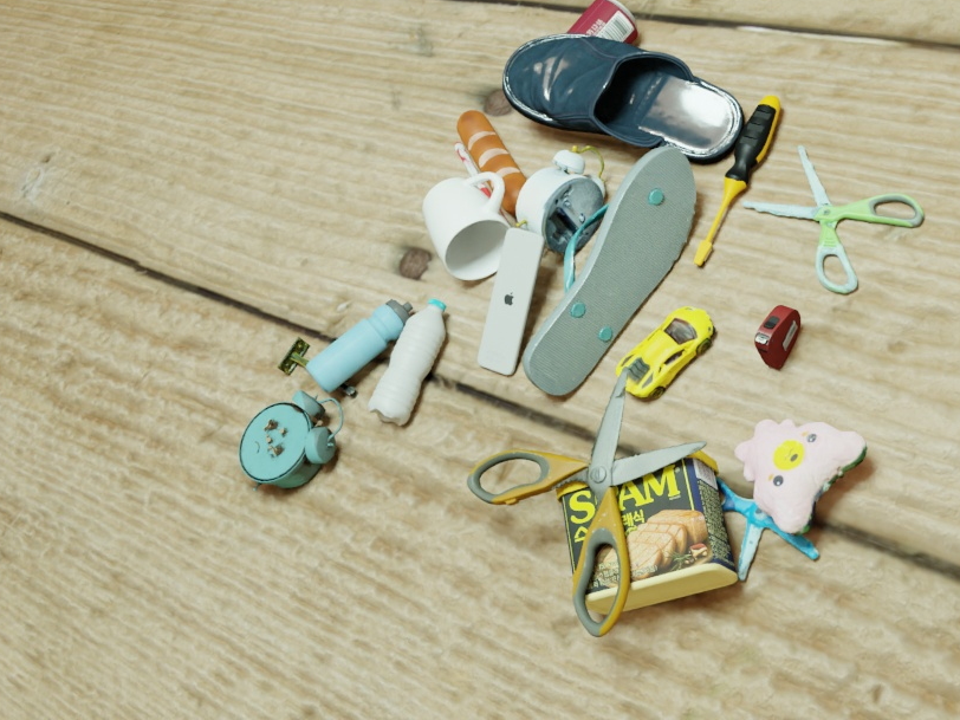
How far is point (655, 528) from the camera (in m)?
0.885
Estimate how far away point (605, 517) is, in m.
0.909
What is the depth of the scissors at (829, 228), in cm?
102.6
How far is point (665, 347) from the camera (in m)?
1.010
